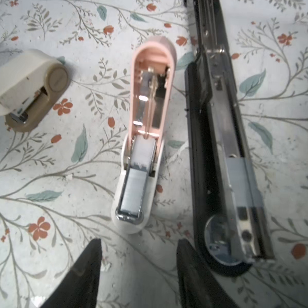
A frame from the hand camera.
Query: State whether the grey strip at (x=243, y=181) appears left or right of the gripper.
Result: Right.
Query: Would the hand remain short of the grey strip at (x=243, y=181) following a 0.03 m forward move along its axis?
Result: Nope.
